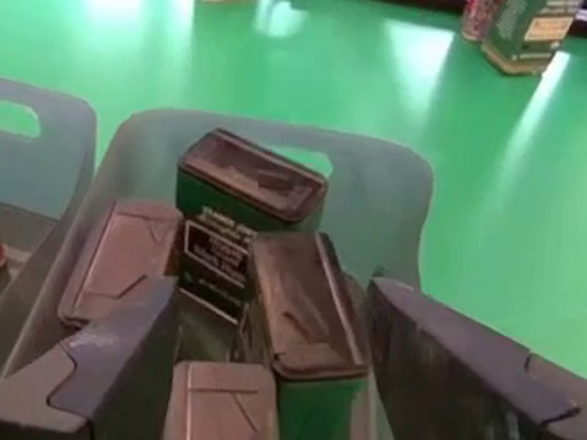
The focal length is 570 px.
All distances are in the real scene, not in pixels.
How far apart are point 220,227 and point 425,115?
25.0 cm

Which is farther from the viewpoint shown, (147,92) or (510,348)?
(147,92)

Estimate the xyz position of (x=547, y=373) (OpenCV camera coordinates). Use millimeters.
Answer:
(29, 18, 73)

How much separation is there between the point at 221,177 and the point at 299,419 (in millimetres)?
93

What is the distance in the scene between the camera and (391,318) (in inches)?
3.64

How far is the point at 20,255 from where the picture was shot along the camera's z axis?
28.0cm

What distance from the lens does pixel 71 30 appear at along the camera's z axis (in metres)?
0.452

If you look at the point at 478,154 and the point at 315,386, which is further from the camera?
the point at 478,154

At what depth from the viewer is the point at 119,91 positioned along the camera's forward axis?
0.403 metres

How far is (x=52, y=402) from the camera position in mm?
59

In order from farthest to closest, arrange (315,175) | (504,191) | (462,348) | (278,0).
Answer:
(278,0) → (504,191) → (315,175) → (462,348)

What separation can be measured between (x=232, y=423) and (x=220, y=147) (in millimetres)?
118

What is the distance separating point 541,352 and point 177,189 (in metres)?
0.196

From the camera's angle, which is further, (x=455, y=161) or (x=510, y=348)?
(x=455, y=161)

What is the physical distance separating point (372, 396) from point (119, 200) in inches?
5.42

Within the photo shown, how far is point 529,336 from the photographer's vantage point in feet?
1.005

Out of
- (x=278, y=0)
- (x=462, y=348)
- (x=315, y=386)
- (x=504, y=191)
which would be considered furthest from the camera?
(x=278, y=0)

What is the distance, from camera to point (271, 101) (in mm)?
418

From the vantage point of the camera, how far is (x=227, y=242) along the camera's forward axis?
0.775 ft

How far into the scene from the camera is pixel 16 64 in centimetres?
40.8

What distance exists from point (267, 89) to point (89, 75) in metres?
0.134

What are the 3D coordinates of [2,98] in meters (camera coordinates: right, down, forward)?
(-0.141, -0.059, 0.259)

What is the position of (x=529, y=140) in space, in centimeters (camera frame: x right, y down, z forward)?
(16.4, -5.6, 43.1)
